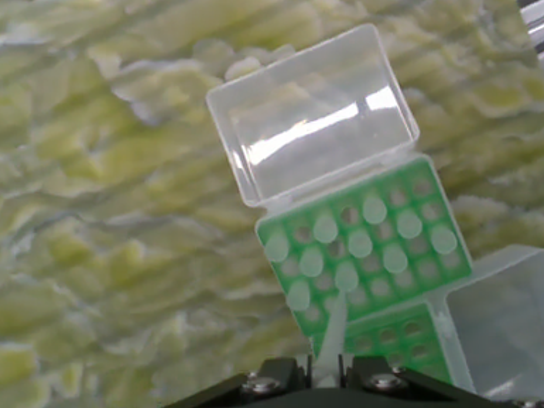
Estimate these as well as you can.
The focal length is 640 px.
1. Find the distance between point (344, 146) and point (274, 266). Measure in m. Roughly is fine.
0.16 meters.
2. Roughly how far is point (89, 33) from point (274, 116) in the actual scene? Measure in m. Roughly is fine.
0.16 meters.
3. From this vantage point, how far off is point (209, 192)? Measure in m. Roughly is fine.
0.56 meters.
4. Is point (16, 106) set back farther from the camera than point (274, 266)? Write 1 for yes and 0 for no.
1
